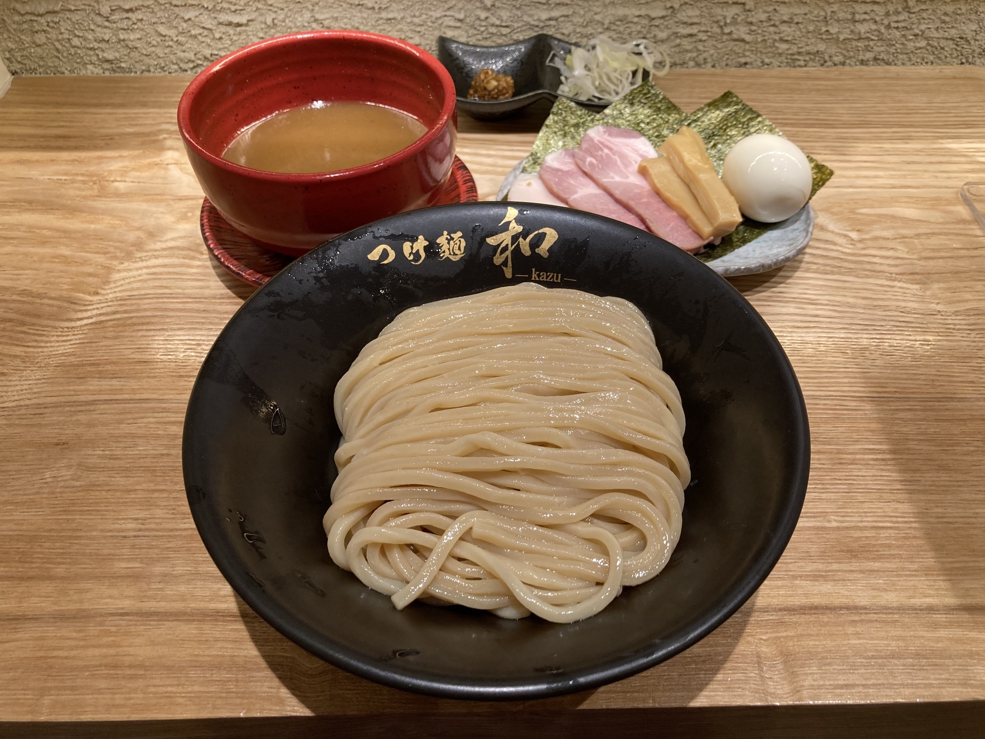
Q1. Which has more distance from the camera: pixel (543, 4) or the sliced chashu pork at (628, 183)? Use a full sentence.
A1. Ranking the sliced chashu pork at (628, 183) and pixel (543, 4) by depth, the farther comes out as pixel (543, 4).

Q2. How far from the camera would you say the red saucer plate at (272, 261) is, in m? Roughly is fine. Use a full sentence.
A2. Seen from the camera, the red saucer plate at (272, 261) lies at a depth of 0.38 m.

Q3. farther from camera: the black ceramic bowl at (295, 444) than the shredded white leek at (608, 68)? (Y/N)
A3. N

